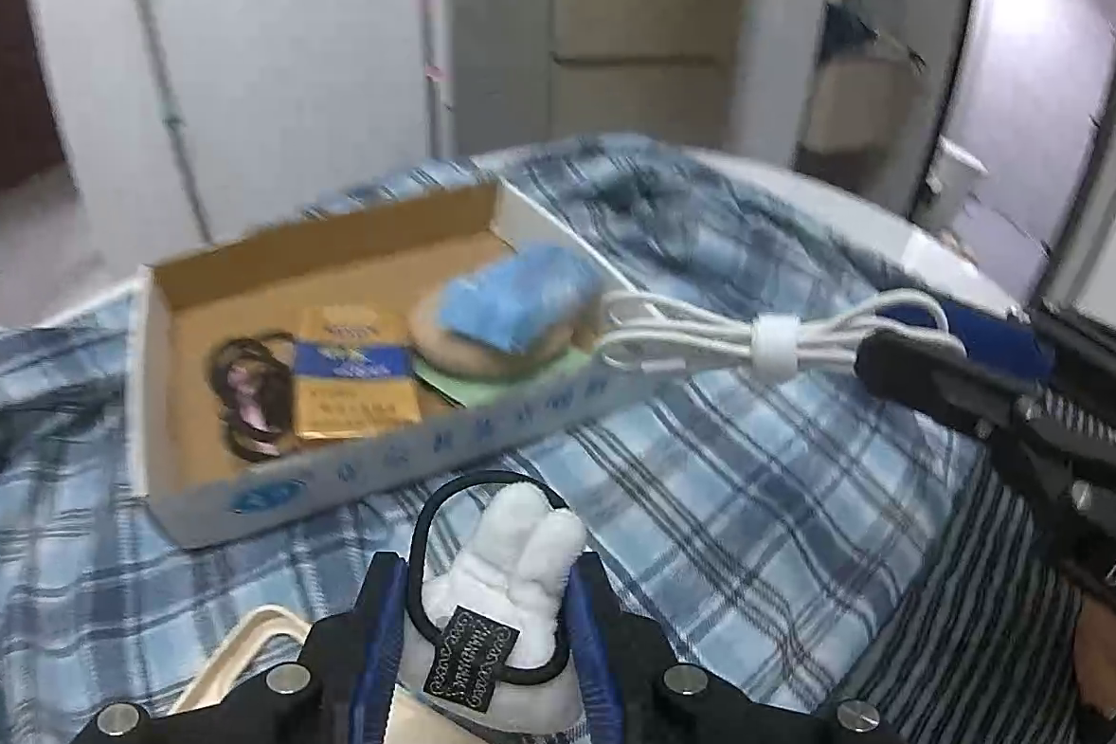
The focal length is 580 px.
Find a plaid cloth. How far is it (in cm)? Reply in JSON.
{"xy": [4, 546], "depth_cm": 20.7}
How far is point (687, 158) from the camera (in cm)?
43.0
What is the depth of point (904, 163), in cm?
183.7
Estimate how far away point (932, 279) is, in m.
0.404
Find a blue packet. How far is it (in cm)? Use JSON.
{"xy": [510, 301], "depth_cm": 24.6}
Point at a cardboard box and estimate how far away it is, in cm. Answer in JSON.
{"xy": [388, 255], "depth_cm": 37.0}
